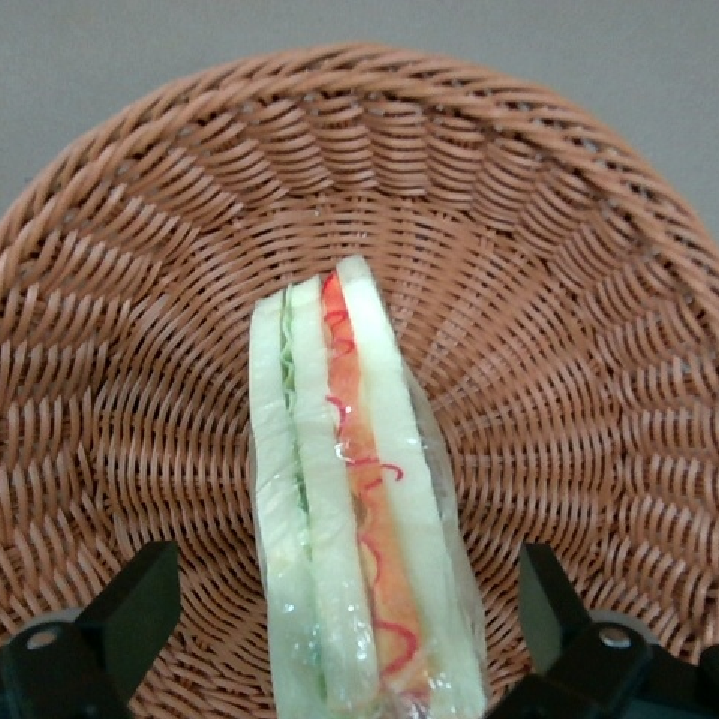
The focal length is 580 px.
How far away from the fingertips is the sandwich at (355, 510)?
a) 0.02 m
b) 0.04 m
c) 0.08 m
a)
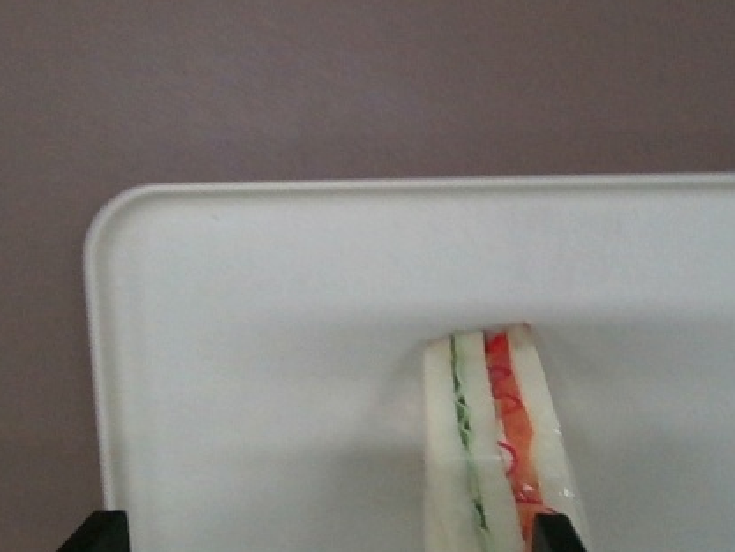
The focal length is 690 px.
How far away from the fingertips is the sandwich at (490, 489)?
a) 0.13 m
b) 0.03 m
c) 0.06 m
c)
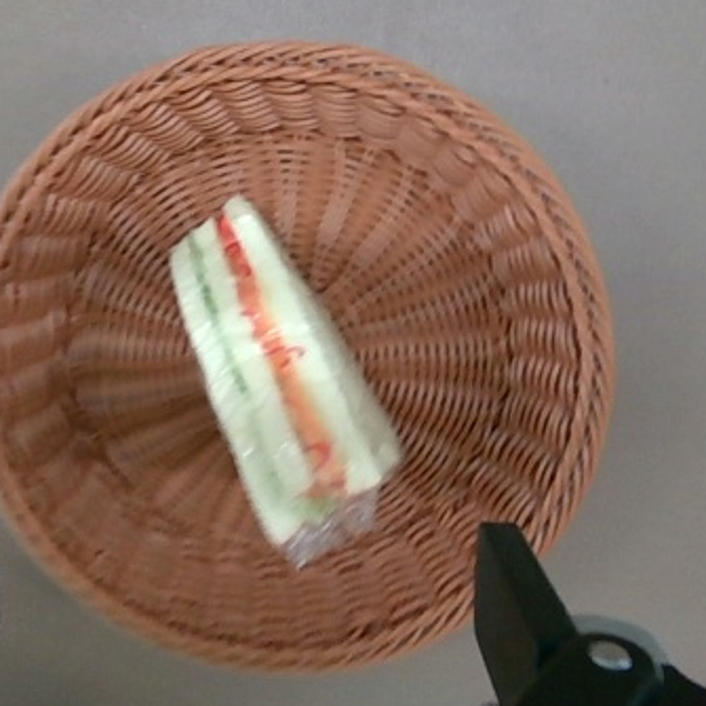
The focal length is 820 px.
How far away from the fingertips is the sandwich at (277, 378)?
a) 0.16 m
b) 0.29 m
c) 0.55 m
a)
